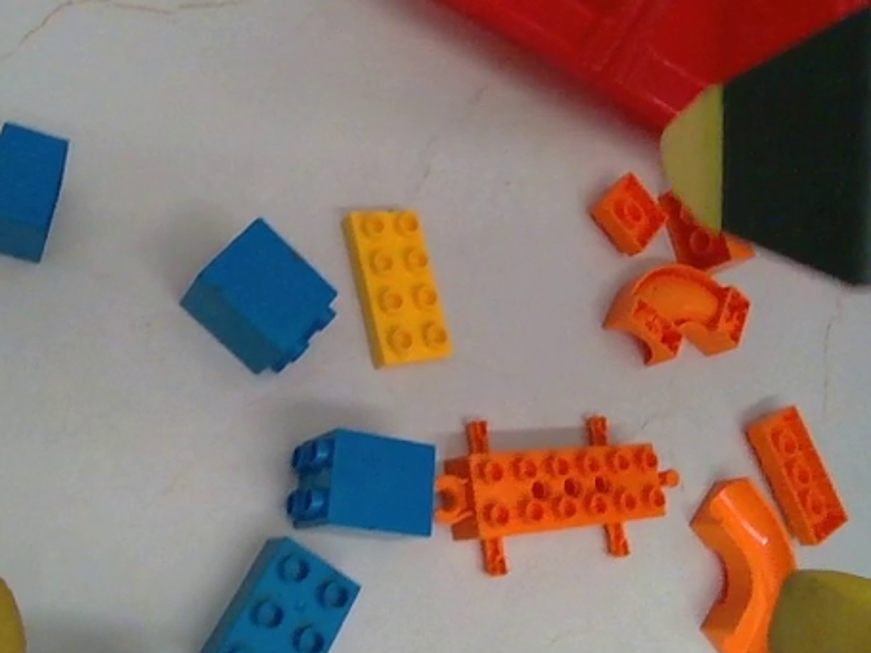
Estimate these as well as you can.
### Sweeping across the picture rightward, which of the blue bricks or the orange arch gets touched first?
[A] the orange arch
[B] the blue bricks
B

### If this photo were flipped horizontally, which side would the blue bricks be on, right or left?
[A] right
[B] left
A

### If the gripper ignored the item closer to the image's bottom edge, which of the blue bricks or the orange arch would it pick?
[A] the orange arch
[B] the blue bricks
B

